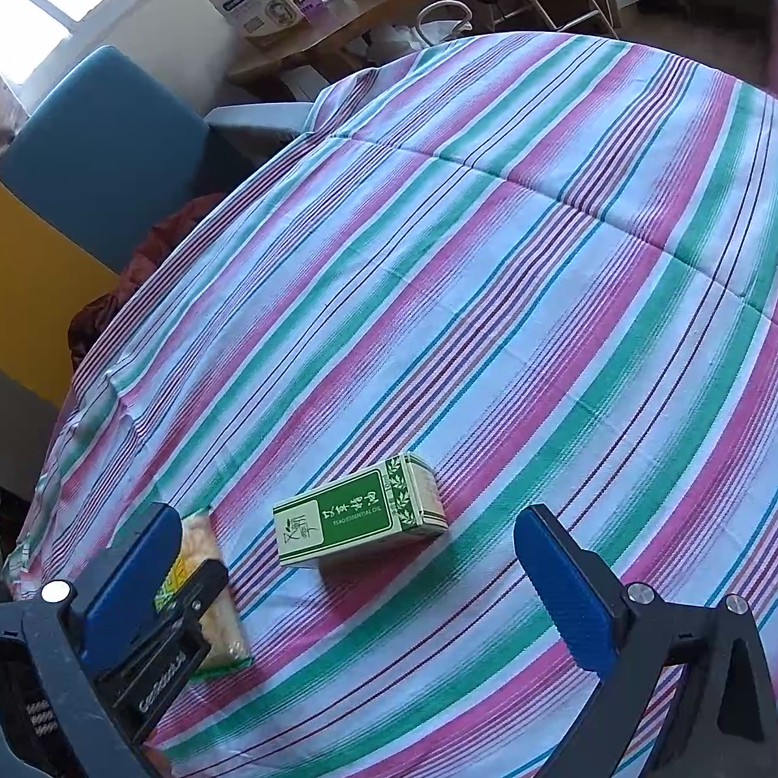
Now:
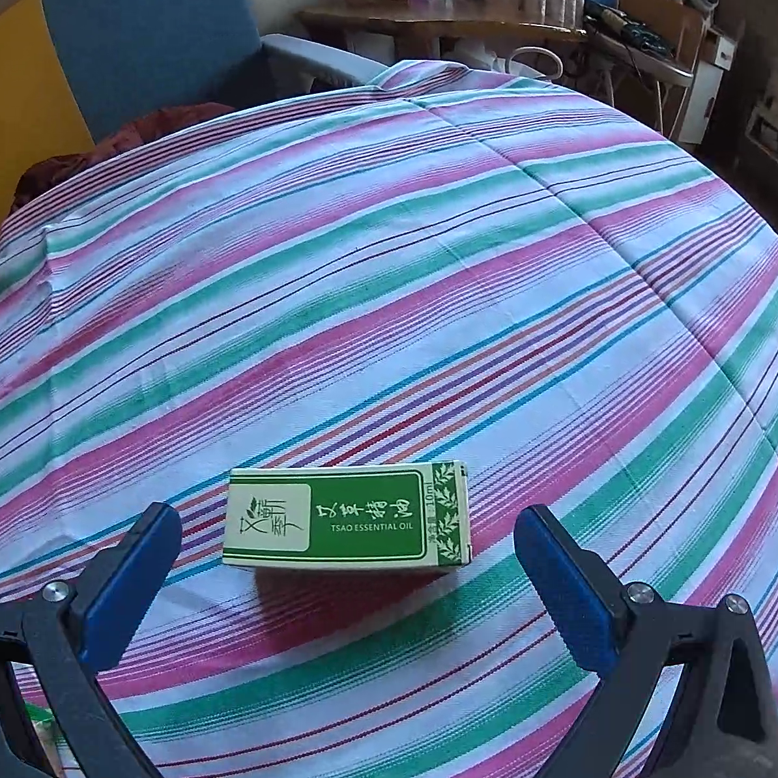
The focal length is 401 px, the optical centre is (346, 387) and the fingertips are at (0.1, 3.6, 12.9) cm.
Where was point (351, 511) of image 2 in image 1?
[342, 509]
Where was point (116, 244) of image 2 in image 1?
[165, 366]
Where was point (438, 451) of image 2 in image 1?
[417, 443]
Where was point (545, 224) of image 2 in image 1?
[468, 203]
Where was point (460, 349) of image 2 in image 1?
[417, 356]
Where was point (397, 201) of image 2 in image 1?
[346, 246]
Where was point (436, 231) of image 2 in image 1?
[380, 259]
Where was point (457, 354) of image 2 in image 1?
[415, 361]
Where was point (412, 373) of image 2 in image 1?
[386, 390]
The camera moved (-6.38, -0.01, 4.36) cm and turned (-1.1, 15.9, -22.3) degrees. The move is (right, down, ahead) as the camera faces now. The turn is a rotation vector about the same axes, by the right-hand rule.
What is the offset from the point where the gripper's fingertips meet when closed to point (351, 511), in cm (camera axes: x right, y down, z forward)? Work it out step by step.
Same point in image 1: (342, 509)
Lens distortion: small
With the camera's turn undone = (342, 509) rotated by (1.1, -15.9, 22.3) degrees = (182, 474)
Disparity in x = 182 - 351 = -169 px
Pixels from centre = 182 - 346 = -164 px
Depth = (focal length * move right - pixels from centre * move ahead) / disparity = (401 * (-6.38) - (-164) * 4.36) / (-169) = (-2558.38 - (-715.04)) / (-169) = -1843.34 / (-169) = 10.9 cm
Right of the camera = (x - centre x) * depth / focal length = (351 - 346) * 10.9 / 401 = 0.1 cm
Down from the camera = (y - centre y) * depth / focal length = (511 - 387) * 10.9 / 401 = 3.4 cm
Offset = (right, down, depth) - fingertips = (0.1, 3.4, 10.9) - (0.1, 3.6, 12.9) = (0.0, -0.2, -2.0) cm
Between the fingers? yes
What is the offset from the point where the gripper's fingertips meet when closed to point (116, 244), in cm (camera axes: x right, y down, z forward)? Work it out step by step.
Same point in image 1: (165, 366)
Lens distortion: too large to triangulate
Depth by eye ≈ 23.6 cm
Right of the camera ≈ -16.2 cm
Down from the camera ≈ -10.2 cm
Offset = (right, down, depth) - fingertips = (-16.2, -10.2, 23.6) - (0.1, 3.6, 12.9) = (-16.3, -13.8, 10.7) cm
Between the fingers? no
